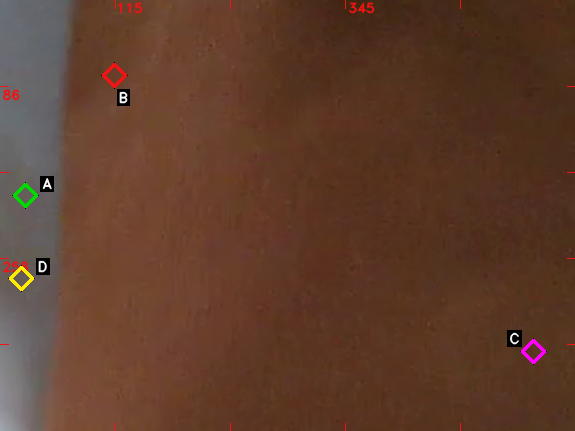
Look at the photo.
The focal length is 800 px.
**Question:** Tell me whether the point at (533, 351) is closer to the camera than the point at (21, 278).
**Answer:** yes

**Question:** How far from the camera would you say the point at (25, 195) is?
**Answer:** 12.0cm

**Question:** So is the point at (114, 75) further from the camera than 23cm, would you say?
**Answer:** no

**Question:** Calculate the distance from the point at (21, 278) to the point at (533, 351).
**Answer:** 7.7cm

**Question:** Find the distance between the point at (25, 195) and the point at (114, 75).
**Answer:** 2.4cm

